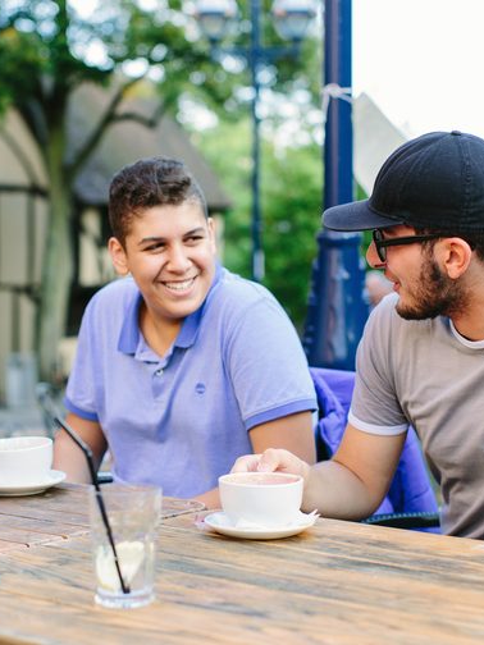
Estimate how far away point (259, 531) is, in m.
2.39
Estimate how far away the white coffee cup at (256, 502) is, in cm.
241.8
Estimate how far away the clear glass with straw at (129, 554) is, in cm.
194.6
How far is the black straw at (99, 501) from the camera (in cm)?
194.0
